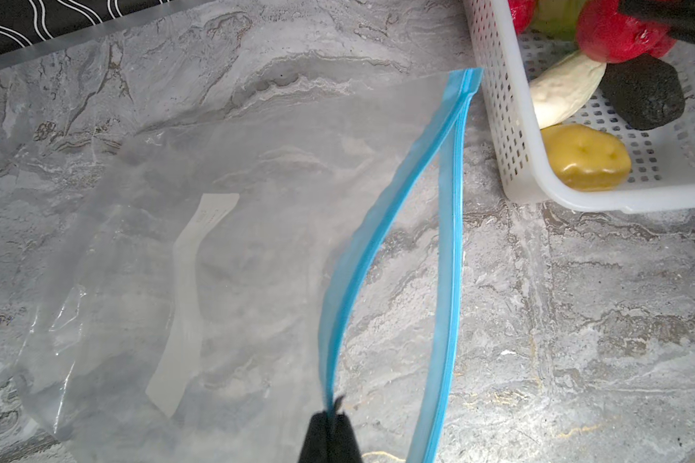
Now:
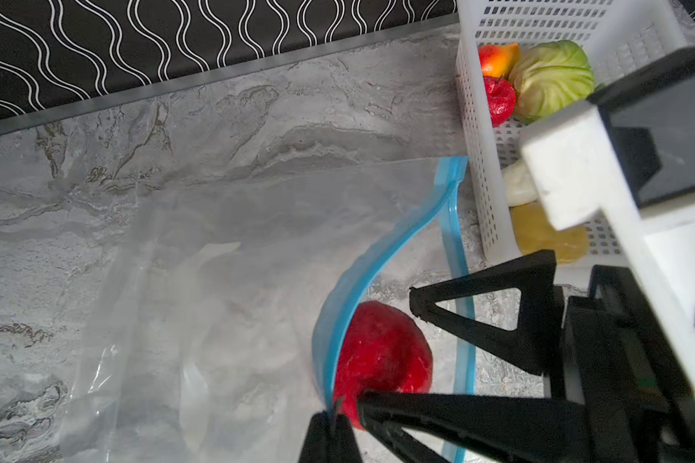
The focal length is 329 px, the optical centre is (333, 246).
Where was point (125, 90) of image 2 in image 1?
[72, 32]
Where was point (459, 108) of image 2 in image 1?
[466, 22]
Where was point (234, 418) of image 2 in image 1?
[227, 395]
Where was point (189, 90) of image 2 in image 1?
[146, 24]
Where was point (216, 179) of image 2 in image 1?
[185, 127]
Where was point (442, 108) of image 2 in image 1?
[447, 24]
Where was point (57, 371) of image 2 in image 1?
[20, 358]
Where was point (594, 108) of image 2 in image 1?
moved
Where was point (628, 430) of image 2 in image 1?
moved
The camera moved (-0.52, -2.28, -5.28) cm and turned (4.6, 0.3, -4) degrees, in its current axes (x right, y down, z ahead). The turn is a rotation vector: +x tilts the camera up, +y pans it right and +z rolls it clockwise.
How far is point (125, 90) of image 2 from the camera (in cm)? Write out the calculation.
Same point in image 1: (72, 32)
Lens distortion: small, but non-square pixels can throw off triangulation
Estimated depth: about 45.6 cm
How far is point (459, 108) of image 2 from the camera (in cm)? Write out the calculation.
Same point in image 1: (466, 22)
Lens distortion: small, but non-square pixels can throw off triangulation
Estimated depth: about 46.5 cm
